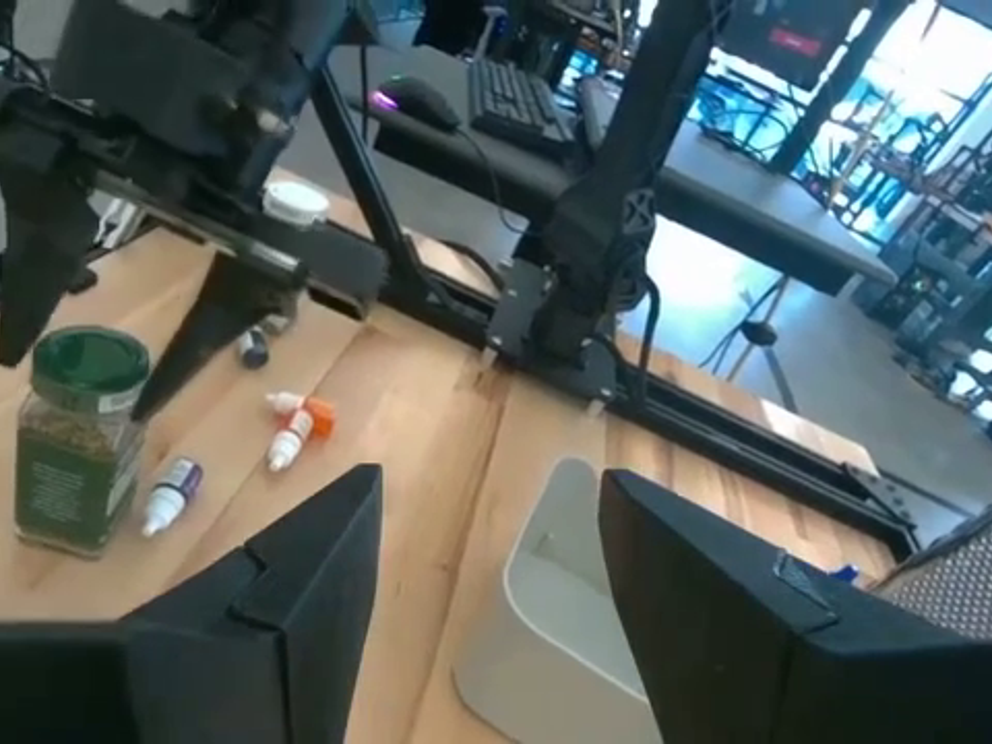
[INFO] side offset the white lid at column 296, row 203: 113 mm to the left
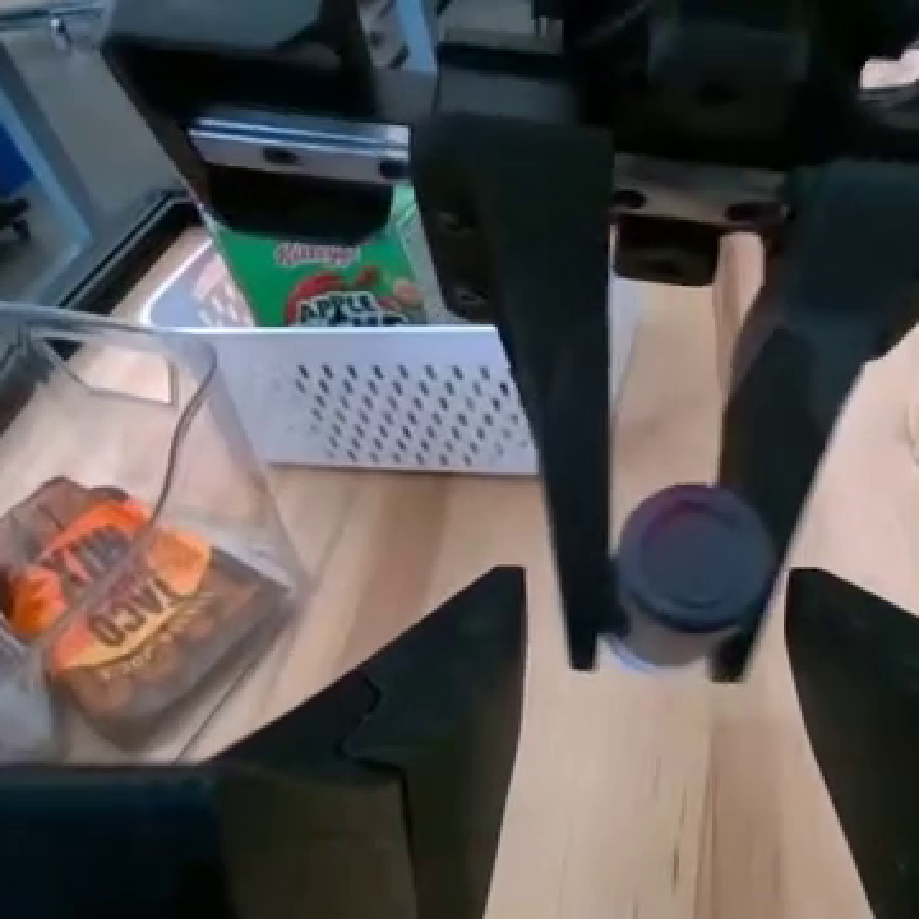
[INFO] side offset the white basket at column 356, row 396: 104 mm to the left
